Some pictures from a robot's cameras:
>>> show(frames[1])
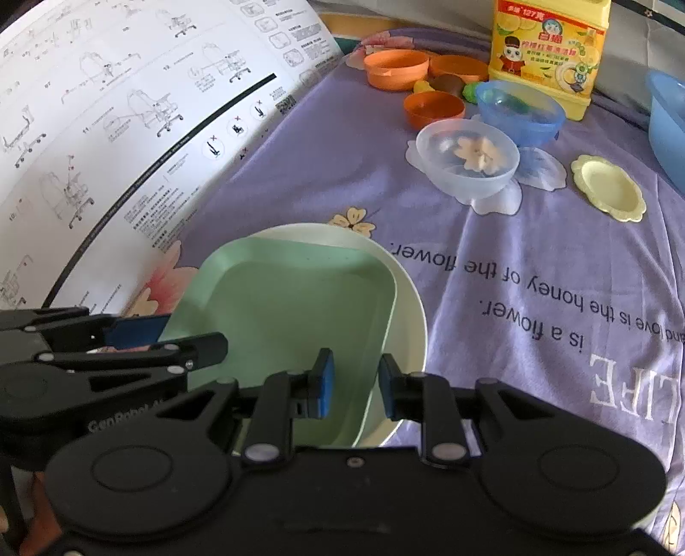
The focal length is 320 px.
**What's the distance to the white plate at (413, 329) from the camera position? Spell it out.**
eighteen centimetres

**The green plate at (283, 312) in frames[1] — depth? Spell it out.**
eighteen centimetres

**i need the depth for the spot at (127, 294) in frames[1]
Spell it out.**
twenty-nine centimetres

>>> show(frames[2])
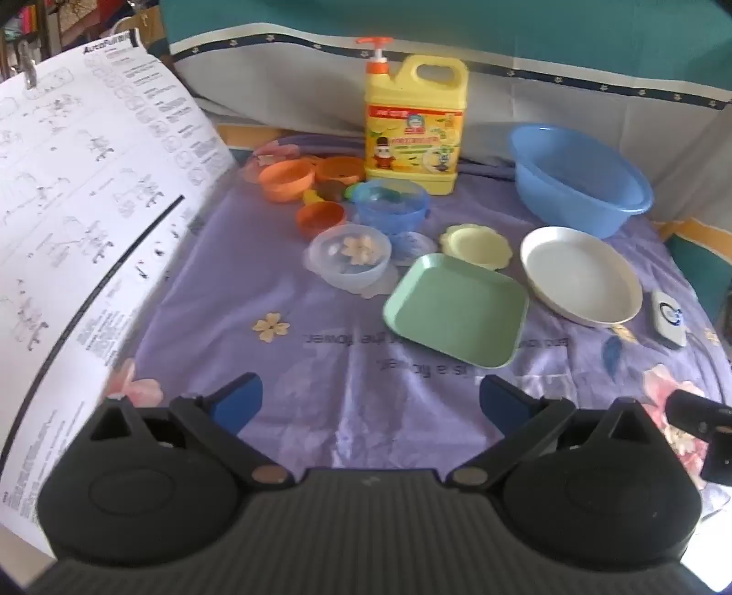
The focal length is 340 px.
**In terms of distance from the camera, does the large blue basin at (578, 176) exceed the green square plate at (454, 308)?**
yes

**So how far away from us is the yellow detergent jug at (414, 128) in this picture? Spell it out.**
forty-five centimetres

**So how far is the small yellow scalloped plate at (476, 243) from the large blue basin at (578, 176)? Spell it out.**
thirty-four centimetres

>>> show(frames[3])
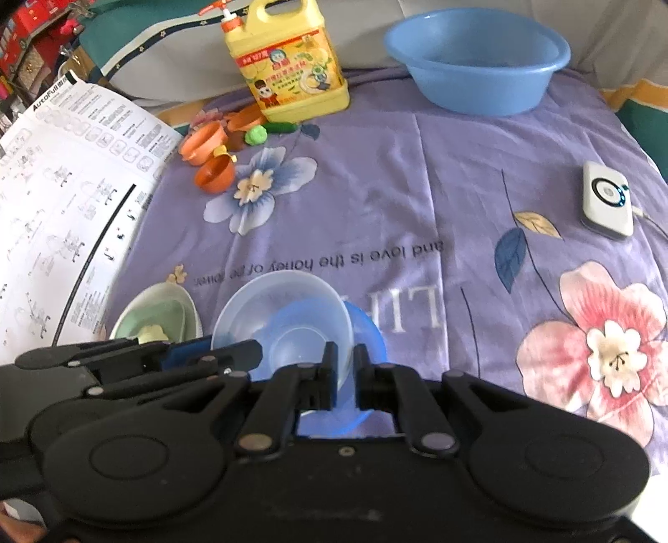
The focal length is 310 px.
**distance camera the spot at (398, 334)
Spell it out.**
twenty-four centimetres

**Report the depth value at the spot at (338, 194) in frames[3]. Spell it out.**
thirty-five centimetres

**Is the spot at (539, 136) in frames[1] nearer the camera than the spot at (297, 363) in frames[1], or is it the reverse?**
the spot at (297, 363) in frames[1]

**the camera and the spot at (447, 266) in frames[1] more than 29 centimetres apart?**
no

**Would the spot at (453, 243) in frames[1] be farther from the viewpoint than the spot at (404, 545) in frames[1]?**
yes

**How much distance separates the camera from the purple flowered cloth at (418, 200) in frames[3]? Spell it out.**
thirty-one centimetres

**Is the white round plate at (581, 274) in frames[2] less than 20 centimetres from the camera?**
no

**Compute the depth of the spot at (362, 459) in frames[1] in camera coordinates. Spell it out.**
six centimetres

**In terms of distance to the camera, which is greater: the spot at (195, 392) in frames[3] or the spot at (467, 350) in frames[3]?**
the spot at (467, 350) in frames[3]

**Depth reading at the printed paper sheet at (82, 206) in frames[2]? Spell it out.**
thirty-four centimetres

